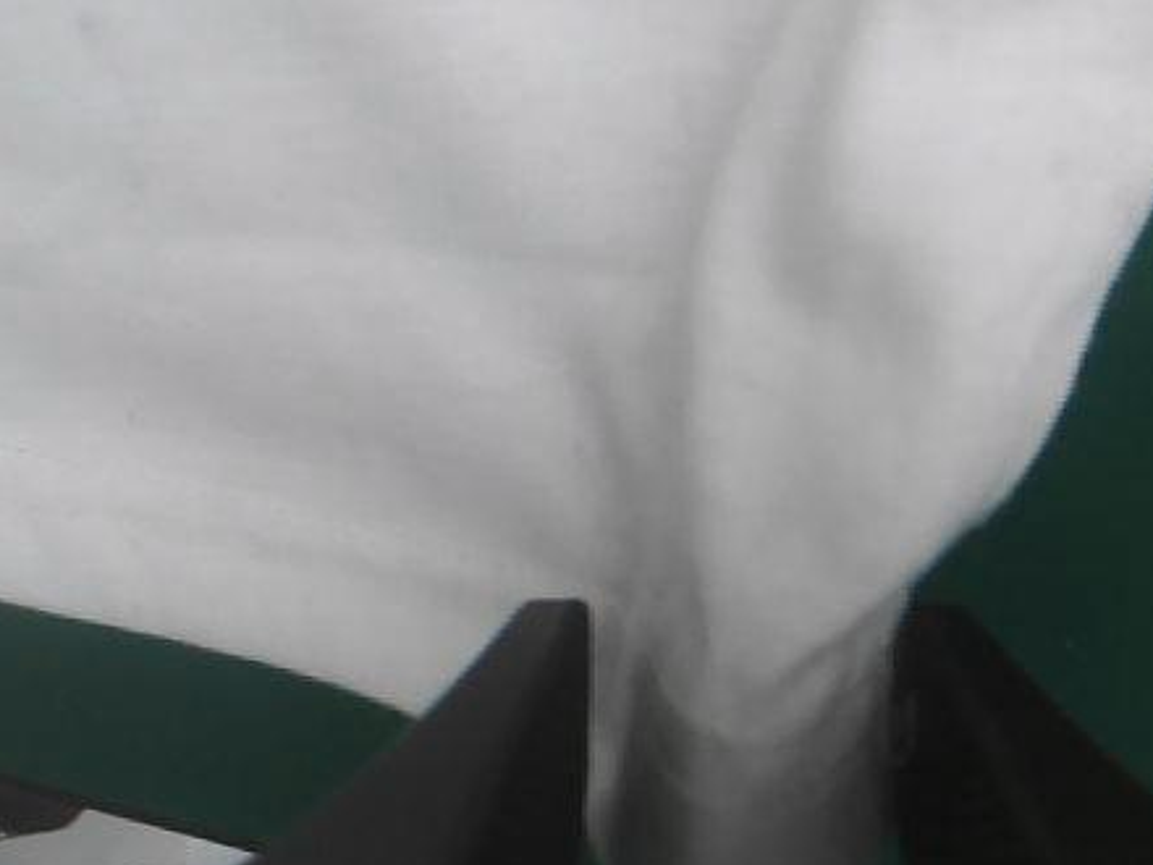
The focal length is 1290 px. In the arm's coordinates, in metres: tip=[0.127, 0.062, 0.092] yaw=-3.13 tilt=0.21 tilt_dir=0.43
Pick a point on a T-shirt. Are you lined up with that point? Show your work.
T-shirt: pixel (417, 129)
Going straight down, the gripper lands at: (742, 696)
Offset right in the picture ≈ -0.035 m
Offset up in the picture ≈ 0.047 m
Picture right, in the arm's axes = (cos(yaw), sin(yaw)) = (cos(-3.13), sin(-3.13)) = (-1.000, -0.012)
Picture up, in the arm's axes = (-sin(yaw), cos(yaw)) = (0.012, -1.000)
Move = offset right × picture right + offset up × picture up = -0.035 × (-1.000, -0.012) + 0.047 × (0.012, -1.000) = (0.036, -0.047) m
Target = tip + move = (0.127, 0.062) + (0.036, -0.047) = (0.163, 0.015) m
Distance to move = √(0.036² + (-0.047)²) = 0.059 m
Lined up (within 0.02 m)? 0.059 ≥ 0.02, so no
